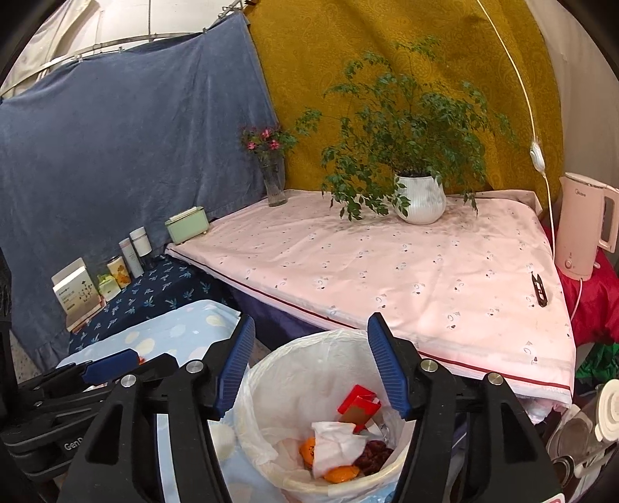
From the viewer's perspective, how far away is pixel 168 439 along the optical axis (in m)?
0.23

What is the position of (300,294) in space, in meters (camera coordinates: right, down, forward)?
(-0.020, 0.064, 0.442)

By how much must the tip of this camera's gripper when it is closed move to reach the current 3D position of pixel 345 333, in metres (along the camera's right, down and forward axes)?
(0.051, 0.077, 0.228)

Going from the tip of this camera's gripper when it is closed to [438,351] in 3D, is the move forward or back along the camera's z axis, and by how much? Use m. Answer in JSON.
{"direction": "forward", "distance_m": 0.138}

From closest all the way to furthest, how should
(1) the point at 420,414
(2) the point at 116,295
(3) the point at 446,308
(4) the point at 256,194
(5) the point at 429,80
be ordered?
(1) the point at 420,414 < (3) the point at 446,308 < (5) the point at 429,80 < (2) the point at 116,295 < (4) the point at 256,194

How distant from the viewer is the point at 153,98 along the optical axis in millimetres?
757

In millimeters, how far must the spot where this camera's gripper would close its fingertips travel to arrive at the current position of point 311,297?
298

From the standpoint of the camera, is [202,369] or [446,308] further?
[446,308]

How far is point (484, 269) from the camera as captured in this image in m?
0.38

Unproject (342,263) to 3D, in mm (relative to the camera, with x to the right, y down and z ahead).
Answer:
(69, 8, 525)

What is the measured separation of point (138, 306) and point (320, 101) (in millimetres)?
1060

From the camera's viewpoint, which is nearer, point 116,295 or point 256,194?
point 116,295

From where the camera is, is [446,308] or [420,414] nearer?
[420,414]

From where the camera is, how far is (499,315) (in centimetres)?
27.3

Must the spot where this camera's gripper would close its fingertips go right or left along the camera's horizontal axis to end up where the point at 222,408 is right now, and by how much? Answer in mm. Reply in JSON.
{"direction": "left", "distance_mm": 31}

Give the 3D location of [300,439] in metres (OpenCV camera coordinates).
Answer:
(-0.022, 0.340, 0.360)

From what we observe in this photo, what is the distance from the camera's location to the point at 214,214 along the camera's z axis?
3.868 ft

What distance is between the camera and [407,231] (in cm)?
59.9

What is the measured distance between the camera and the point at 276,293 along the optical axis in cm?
47.2

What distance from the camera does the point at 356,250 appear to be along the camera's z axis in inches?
22.07

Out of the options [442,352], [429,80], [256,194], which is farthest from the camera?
[256,194]

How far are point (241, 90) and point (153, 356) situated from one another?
121.8 cm

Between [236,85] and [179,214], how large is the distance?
730mm

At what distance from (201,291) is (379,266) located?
2.316 feet

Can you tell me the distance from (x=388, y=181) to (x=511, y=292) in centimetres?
45.4

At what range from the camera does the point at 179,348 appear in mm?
416

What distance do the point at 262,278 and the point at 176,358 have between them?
0.833 feet
